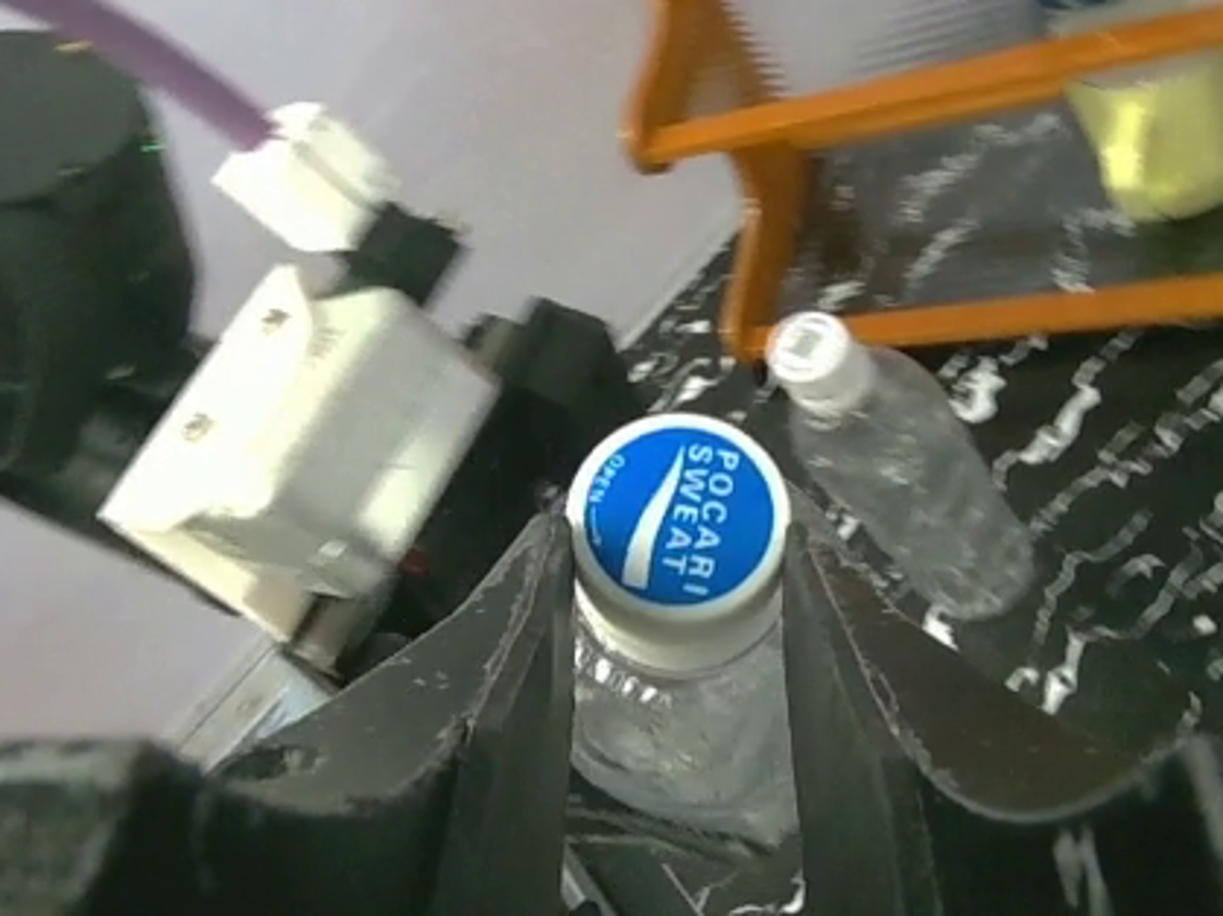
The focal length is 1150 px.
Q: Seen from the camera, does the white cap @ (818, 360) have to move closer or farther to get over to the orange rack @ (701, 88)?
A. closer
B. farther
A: B.
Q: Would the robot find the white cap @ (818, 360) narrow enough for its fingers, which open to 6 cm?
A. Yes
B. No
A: A.
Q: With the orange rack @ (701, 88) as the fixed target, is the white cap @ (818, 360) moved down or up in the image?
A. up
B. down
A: A.
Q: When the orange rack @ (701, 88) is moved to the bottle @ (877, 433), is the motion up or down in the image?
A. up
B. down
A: B.
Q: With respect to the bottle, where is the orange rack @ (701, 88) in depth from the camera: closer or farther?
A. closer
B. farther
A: B.
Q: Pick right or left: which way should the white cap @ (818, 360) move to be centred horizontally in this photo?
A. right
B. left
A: B.
